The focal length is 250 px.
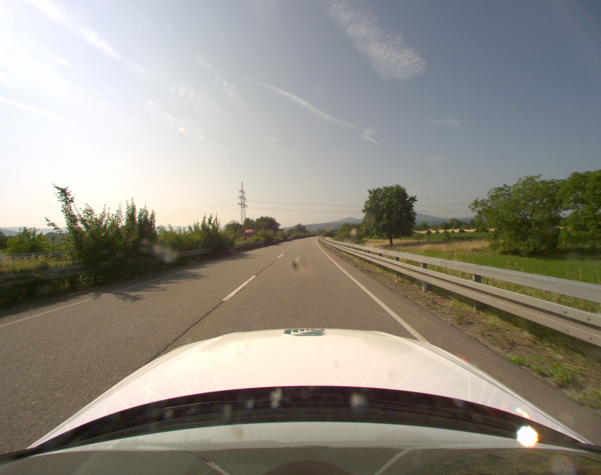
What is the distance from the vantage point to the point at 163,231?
13.8 m

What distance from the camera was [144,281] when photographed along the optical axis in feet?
30.9

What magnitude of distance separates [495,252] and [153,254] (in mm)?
52159

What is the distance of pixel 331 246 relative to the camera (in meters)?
31.2

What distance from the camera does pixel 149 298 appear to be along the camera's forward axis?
6620 millimetres

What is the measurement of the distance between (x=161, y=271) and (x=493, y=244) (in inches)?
1955

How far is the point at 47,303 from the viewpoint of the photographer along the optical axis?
256 inches

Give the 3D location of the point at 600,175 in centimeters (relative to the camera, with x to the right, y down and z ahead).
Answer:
(3643, -746, 3038)

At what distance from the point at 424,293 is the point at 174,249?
1212 cm

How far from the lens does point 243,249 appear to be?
2998cm

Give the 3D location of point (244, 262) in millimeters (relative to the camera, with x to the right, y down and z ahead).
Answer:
(-3555, 1529, 15938)

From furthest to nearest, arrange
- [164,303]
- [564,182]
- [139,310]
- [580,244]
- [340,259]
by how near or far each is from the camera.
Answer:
[580,244] → [564,182] → [340,259] → [164,303] → [139,310]

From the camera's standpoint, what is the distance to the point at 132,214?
11.4 meters

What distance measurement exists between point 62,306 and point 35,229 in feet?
90.2

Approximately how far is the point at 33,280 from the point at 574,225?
47.5m

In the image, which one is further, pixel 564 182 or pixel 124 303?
pixel 564 182

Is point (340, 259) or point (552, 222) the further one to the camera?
point (552, 222)

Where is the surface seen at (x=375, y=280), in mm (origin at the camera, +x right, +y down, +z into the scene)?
(2532, 1422, 8512)

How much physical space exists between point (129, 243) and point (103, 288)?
185 centimetres

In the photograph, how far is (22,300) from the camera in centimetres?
659

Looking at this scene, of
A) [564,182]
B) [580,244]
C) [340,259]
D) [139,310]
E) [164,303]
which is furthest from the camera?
[580,244]

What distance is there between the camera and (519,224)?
131ft

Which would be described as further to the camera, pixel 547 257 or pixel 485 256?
pixel 485 256
